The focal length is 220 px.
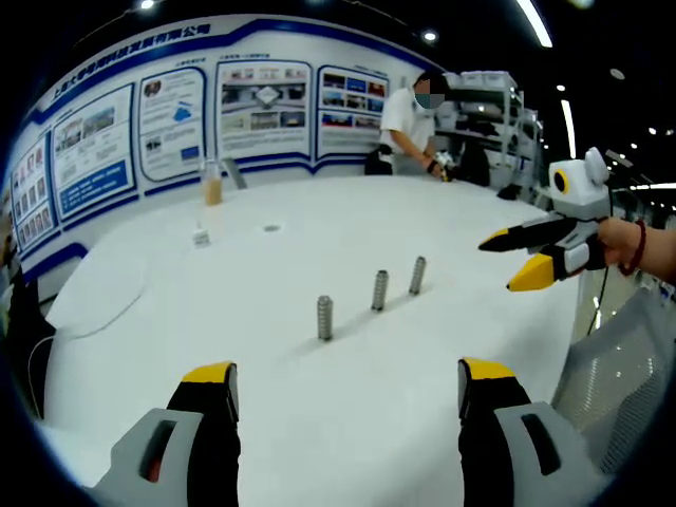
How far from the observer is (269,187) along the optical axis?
0.962 m

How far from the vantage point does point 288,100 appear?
5.737ft

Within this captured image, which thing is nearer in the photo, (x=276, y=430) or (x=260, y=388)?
(x=276, y=430)

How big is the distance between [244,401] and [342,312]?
0.163 m

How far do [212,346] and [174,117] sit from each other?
7.090ft

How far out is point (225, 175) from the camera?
1.800 meters

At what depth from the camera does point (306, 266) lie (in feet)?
1.226

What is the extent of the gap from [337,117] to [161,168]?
1870mm

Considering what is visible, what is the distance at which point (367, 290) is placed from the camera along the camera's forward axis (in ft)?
1.056

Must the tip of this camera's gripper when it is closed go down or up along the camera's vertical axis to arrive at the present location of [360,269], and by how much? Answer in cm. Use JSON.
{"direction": "up", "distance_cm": 4.1}

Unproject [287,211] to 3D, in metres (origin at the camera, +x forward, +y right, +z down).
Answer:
(0.637, -0.163, -0.139)

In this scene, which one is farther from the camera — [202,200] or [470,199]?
[470,199]

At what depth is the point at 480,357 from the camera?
20.7cm

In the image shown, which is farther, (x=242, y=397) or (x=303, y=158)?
(x=303, y=158)

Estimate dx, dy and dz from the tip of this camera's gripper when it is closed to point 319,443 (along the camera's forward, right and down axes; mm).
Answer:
(21, -23, 91)

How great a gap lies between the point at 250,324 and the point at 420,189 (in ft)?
3.323

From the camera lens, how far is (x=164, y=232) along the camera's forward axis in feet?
1.664

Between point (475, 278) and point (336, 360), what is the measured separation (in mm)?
288

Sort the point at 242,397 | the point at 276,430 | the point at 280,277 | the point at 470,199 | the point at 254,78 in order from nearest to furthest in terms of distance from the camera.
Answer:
the point at 276,430
the point at 242,397
the point at 280,277
the point at 470,199
the point at 254,78

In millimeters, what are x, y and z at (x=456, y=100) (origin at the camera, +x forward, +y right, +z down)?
(2122, 1492, -2080)

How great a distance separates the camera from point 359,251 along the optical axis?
0.426 m

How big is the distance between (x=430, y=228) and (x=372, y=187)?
51.8 cm

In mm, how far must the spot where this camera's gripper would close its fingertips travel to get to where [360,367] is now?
107

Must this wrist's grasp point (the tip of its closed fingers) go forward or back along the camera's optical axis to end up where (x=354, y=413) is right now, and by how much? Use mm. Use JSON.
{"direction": "forward", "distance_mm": 47}

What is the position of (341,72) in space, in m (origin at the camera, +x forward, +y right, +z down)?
(1.816, -0.018, -2.033)

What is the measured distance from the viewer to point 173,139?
135.3cm

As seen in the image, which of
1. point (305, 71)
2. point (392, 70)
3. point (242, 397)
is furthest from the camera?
point (392, 70)
